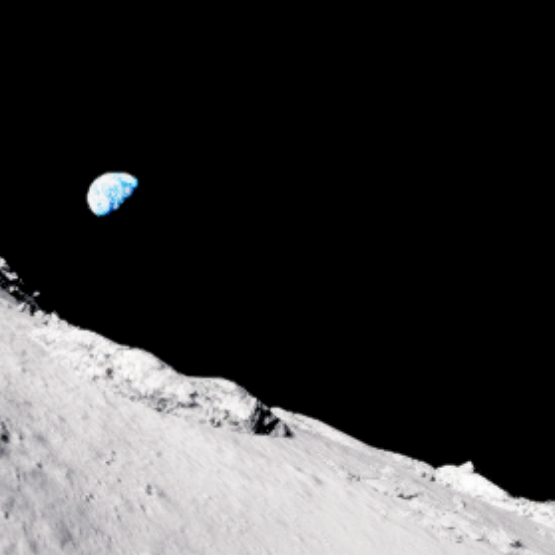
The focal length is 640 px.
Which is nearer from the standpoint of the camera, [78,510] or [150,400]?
[78,510]

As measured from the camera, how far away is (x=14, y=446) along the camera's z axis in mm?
18625

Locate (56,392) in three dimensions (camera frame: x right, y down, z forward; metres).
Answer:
(-9.91, 5.29, 27.08)

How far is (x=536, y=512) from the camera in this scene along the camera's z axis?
42023 mm

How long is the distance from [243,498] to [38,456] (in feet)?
28.1

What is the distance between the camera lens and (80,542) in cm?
1518

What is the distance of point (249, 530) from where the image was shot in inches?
837

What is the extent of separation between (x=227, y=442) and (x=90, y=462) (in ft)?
35.4

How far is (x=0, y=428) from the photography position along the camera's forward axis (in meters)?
19.4

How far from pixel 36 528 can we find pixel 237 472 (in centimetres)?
1295

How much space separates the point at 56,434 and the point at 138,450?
12.7 feet

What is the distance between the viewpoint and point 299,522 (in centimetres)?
2385

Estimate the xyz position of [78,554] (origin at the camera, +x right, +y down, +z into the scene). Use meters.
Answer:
(-4.88, 6.81, 14.59)

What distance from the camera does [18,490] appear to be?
16.0 meters

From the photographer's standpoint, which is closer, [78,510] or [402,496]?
[78,510]

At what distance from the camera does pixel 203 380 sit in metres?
54.0

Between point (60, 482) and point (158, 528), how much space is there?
3.22m

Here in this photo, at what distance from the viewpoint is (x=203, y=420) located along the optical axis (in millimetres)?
32071

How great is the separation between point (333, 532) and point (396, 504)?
709cm

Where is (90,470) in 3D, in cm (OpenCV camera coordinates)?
(-623, 647, 1999)
